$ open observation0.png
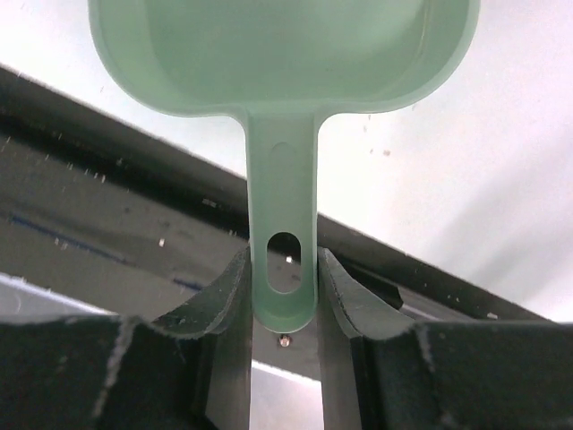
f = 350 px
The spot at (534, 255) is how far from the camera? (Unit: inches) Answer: approximately 9.6 inches
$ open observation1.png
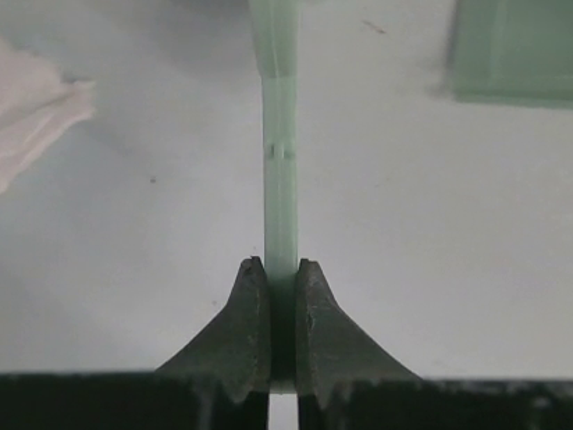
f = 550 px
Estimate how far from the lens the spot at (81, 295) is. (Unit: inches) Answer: approximately 10.8 inches
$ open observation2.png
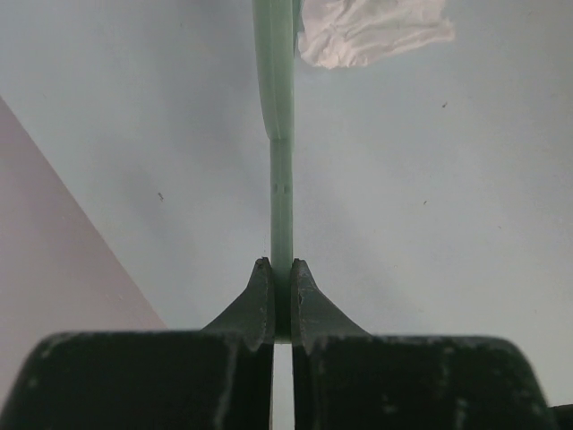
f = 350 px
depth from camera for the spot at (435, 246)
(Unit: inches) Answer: approximately 10.9 inches
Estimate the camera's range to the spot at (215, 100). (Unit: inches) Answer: approximately 11.2 inches
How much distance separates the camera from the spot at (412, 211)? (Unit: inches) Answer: approximately 10.7 inches
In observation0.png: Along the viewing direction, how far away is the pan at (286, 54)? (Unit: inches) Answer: approximately 5.7 inches
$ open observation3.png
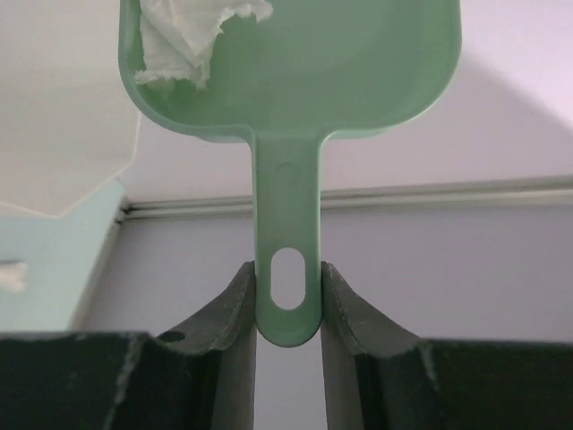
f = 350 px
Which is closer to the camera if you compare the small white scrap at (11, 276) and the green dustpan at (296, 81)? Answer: the green dustpan
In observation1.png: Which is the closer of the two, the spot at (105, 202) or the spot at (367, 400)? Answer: the spot at (367, 400)
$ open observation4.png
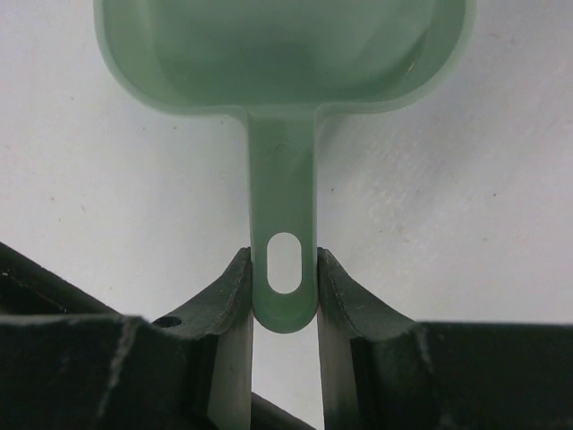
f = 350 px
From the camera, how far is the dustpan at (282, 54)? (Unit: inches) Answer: approximately 6.2 inches
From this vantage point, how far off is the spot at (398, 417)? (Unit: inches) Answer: approximately 1.7 inches
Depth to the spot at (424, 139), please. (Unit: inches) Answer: approximately 6.4 inches
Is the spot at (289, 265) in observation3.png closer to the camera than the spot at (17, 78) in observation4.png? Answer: no
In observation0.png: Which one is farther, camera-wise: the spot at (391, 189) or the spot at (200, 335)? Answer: the spot at (391, 189)
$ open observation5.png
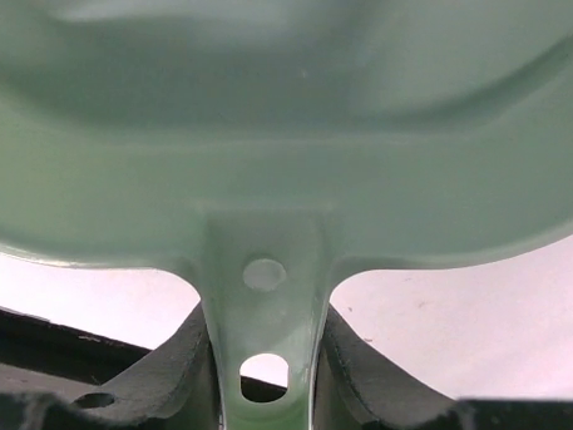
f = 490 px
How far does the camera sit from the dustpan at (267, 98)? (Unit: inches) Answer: approximately 3.8 inches
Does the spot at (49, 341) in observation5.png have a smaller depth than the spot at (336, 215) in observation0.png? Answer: yes
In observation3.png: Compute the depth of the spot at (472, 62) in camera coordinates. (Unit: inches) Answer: approximately 15.6 inches
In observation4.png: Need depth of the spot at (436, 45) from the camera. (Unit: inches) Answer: approximately 5.7 inches
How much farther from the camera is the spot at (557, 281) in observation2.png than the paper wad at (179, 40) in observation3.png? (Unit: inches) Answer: 4.7 inches
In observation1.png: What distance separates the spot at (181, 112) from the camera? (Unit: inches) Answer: approximately 9.1 inches
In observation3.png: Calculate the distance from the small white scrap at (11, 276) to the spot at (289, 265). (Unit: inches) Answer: approximately 15.4 inches
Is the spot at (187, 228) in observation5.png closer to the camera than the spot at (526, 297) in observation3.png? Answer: yes
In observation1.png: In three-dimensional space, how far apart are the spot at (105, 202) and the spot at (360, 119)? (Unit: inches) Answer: approximately 4.8 inches
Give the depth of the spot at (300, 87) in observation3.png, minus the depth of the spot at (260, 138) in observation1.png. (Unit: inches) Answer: -3.4 inches
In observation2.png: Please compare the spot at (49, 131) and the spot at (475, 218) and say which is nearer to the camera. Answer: the spot at (475, 218)
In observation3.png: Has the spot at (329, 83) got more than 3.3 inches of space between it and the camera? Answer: yes
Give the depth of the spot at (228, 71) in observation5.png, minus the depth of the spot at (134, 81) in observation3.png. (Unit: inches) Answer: -1.7 inches
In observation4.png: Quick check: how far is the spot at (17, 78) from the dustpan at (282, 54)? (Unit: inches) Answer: approximately 5.4 inches
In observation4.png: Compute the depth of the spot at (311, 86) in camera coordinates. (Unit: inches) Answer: approximately 6.2 inches
